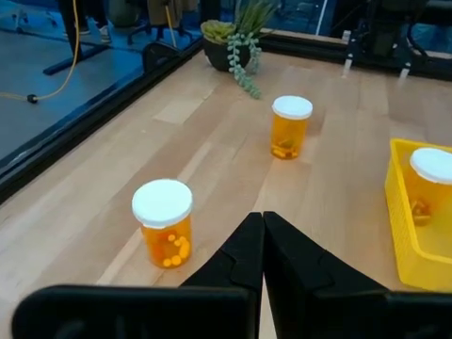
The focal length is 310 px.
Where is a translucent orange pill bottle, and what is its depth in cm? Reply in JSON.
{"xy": [162, 199], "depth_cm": 24.0}
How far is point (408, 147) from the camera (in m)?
0.324
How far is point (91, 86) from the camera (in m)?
2.478
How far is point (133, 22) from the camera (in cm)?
337.5
